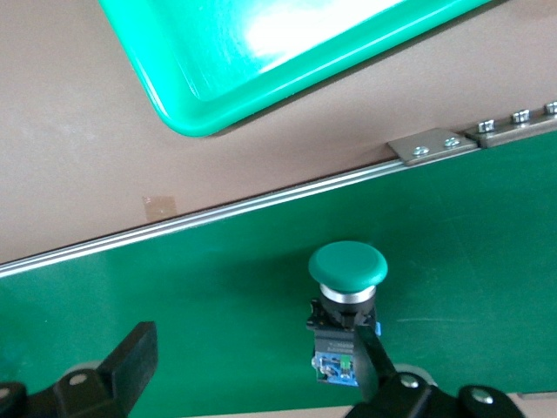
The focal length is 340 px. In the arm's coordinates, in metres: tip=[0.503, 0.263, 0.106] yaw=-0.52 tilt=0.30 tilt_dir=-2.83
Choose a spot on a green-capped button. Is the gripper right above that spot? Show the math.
Green-capped button: pixel (345, 297)
Going straight down, the gripper lands at: (276, 286)
Offset right in the picture ≈ 0.041 m
Offset up in the picture ≈ 0.018 m (measured in the arm's xy plane; from this camera angle, the point appears below the landing spot)
Picture right, in the arm's axes = (cos(yaw), sin(yaw)) = (cos(-0.52), sin(-0.52)) = (0.868, -0.497)
Picture up, in the arm's axes = (-sin(yaw), cos(yaw)) = (0.497, 0.868)
Move = offset right * picture right + offset up * picture up = 0.041 * (0.868, -0.497) + 0.018 * (0.497, 0.868) = (0.045, -0.005) m
New position = tip + move = (0.503, 0.263) + (0.045, -0.005) = (0.548, 0.258) m
Distance to move = sqrt(0.045^2 + (-0.005)^2) = 0.045 m
Lined up (within 0.02 m)? 0.045 >= 0.02, so no
